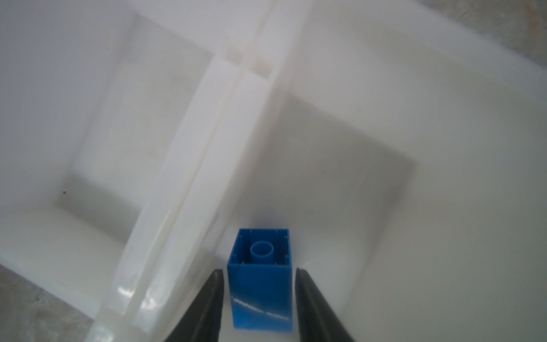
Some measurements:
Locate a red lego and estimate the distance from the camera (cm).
not in frame
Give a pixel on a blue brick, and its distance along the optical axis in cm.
[260, 284], 9.5 cm
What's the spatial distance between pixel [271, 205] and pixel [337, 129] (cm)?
6.7 cm
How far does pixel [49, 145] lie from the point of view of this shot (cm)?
11.9 cm
